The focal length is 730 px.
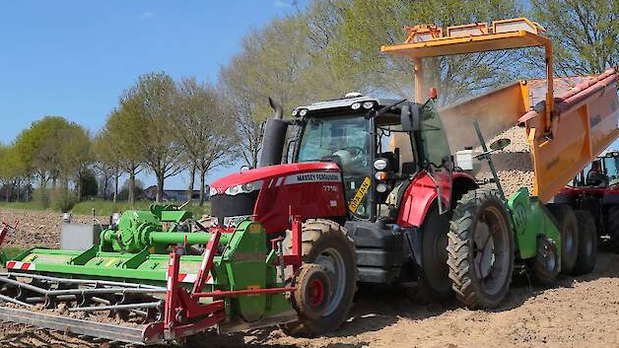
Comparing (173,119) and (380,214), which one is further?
(173,119)

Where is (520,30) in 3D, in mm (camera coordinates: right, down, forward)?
(2971, -2022, 10190)

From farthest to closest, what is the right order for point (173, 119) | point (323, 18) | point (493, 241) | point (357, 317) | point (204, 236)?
point (173, 119) → point (323, 18) → point (493, 241) → point (357, 317) → point (204, 236)

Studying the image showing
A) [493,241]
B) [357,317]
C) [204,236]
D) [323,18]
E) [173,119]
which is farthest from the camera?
[173,119]

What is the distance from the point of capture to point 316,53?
25208mm

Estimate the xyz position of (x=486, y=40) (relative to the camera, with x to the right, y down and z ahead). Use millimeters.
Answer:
(2486, -1870, 10196)

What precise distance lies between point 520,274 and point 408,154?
411 cm

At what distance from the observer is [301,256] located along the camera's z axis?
6565mm

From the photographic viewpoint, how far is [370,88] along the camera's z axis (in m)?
20.9

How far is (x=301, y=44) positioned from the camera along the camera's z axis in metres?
26.5

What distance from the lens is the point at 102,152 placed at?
4370 cm

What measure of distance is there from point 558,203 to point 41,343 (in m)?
8.62

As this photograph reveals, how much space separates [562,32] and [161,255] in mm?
17731

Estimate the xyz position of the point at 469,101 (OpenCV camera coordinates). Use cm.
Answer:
(248, -113, 1126)

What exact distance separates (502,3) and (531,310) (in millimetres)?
11925

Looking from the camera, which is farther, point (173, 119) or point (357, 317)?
point (173, 119)

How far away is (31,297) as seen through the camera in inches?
266

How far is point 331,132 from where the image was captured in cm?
857

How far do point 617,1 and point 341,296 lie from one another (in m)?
16.8

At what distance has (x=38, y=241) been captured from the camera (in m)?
19.7

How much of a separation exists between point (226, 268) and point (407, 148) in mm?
3452

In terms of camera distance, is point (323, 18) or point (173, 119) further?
point (173, 119)

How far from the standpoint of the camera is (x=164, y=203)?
7867 millimetres
